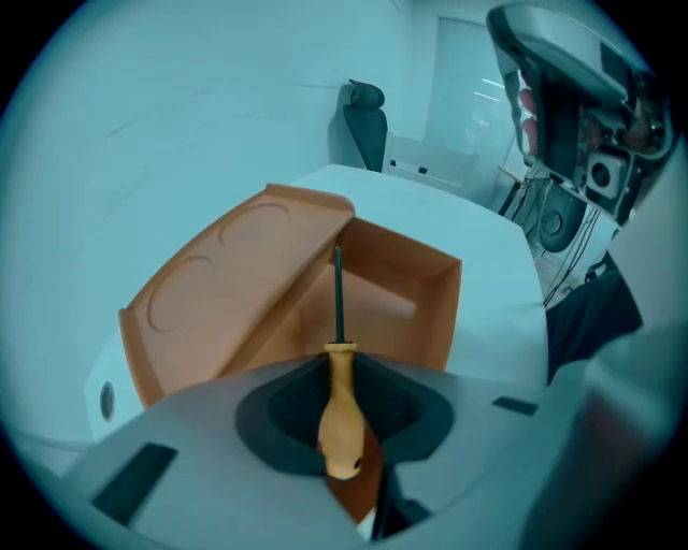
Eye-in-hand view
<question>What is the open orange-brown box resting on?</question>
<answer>The box is resting on a white table.</answer>
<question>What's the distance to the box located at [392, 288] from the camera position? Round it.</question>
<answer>7 inches</answer>
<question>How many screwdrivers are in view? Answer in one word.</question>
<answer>One</answer>
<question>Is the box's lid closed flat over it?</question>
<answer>No, the lid is off to one side, leaving the box partly open.</answer>
